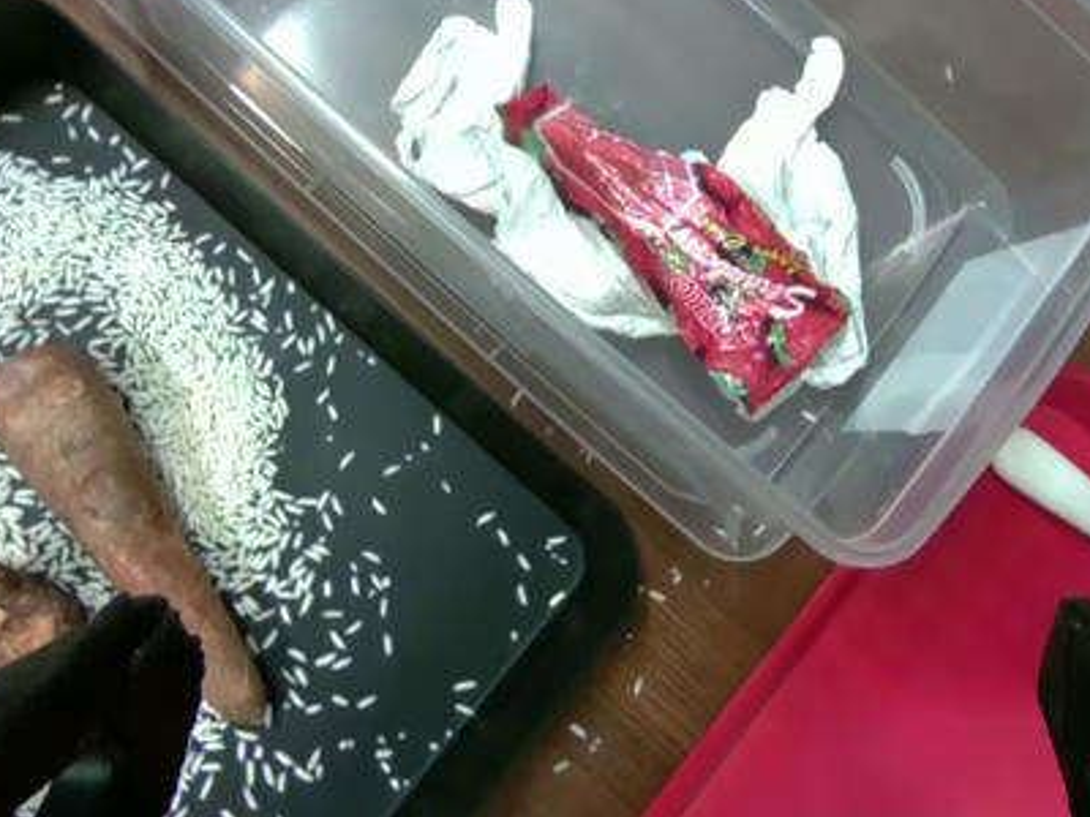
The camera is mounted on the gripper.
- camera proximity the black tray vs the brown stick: the brown stick
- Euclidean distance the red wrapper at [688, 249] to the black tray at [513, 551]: 11.7 cm
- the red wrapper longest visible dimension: 13.0 cm
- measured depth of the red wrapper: 29.9 cm
